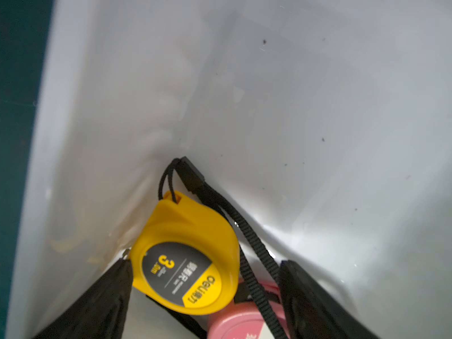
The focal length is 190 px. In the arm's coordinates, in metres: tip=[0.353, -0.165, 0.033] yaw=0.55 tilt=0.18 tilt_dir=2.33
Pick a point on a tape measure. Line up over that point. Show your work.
Tape measure: at (185, 249)
Spot straight below the gripper: (206, 271)
Error right in the image ~ -0.009 m
Error up in the image ~ 0.018 m
Image right, in the arm's axes = (cos(yaw), sin(yaw)) = (cos(0.55), sin(0.55)) = (0.853, 0.523)
Image up, in the arm's axes = (-sin(yaw), cos(yaw)) = (-0.523, 0.853)
Move = error right * image right + error up * image up = -0.009 * (0.853, 0.523) + 0.018 * (-0.523, 0.853) = (-0.017, 0.011) m
Target = tip + move = (0.353, -0.165) + (-0.017, 0.011) = (0.336, -0.154) m
Length of the move = sqrt((-0.017)**2 + 0.011**2) = 0.02025 m
Lined up before the move (within 0.02 m)? 0.02025 >= 0.02, so no
